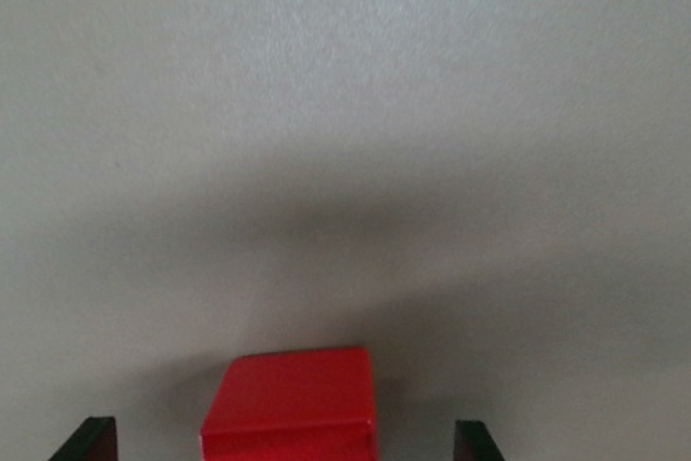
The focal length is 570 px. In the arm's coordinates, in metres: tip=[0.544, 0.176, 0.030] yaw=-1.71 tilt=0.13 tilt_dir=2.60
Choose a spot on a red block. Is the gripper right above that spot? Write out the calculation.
Red block: at (293, 454)
Going straight down, the gripper lands at: (287, 432)
Gap right in the image ≈ 0.003 m
Gap up in the image ≈ 0.005 m (measured parallel to the ground, though from here the point appears below the landing spot)
Image right, in the arm's axes = (cos(yaw), sin(yaw)) = (cos(-1.71), sin(-1.71)) = (-0.139, -0.990)
Image up, in the arm's axes = (-sin(yaw), cos(yaw)) = (0.990, -0.139)
Move = gap right * image right + gap up * image up = 0.003 * (-0.139, -0.990) + 0.005 * (0.990, -0.139) = (0.005, -0.004) m
Goal = tip + move = (0.544, 0.176) + (0.005, -0.004) = (0.549, 0.172) m
Distance to move = sqrt(0.005^2 + (-0.004)^2) = 0.006 m
Lined up (within 0.02 m)? 0.006 < 0.02, so yes
